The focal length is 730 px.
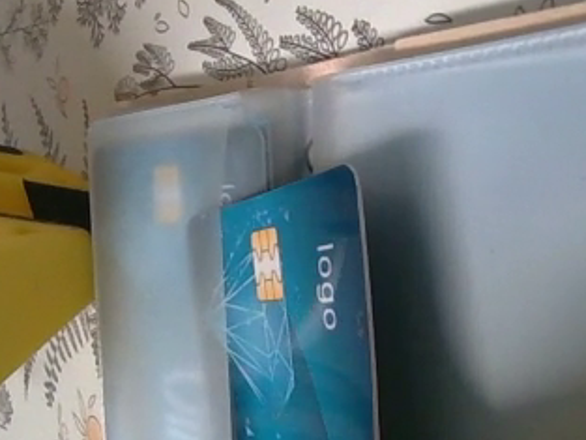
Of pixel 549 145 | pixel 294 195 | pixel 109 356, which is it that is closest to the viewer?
pixel 549 145

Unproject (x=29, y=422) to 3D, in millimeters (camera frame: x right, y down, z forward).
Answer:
(-91, 70, 258)

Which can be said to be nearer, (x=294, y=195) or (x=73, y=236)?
(x=294, y=195)

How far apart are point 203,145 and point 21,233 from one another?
0.167 ft

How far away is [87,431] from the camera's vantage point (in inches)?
8.56

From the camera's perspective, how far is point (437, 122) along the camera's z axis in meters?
0.10

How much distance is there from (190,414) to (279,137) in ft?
0.18

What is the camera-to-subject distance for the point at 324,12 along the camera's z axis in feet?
0.41

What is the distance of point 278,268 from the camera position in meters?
0.11

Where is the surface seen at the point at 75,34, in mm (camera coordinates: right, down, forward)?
(-61, -52, 214)

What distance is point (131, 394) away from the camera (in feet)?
0.51

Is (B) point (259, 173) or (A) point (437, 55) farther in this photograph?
(B) point (259, 173)

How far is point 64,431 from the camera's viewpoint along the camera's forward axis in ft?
0.76

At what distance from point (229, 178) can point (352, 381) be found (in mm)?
46

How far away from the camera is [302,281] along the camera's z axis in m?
0.10

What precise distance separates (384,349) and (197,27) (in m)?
0.09

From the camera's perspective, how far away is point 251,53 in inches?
5.68

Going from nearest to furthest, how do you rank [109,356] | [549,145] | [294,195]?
[549,145], [294,195], [109,356]

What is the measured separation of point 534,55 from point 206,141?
0.06m

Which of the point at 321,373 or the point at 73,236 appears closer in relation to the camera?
the point at 321,373

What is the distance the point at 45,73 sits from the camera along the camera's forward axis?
0.23 m

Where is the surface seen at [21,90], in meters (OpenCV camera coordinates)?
(-0.089, -0.043, 0.252)

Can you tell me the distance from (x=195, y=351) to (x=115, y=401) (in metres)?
0.04
